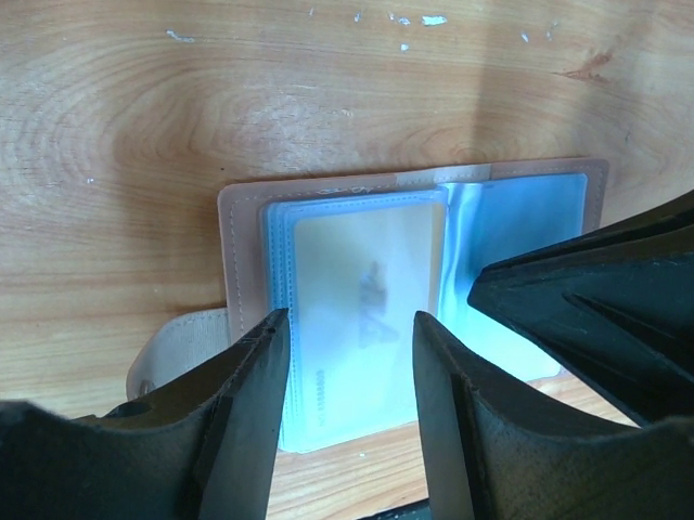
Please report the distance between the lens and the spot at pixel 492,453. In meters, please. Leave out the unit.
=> 0.064
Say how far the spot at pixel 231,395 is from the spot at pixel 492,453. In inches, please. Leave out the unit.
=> 1.7
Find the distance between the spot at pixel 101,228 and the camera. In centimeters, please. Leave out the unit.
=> 13.5
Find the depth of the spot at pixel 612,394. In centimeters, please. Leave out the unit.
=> 15.1
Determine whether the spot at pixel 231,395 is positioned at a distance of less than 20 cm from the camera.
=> yes
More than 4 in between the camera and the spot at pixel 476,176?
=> yes
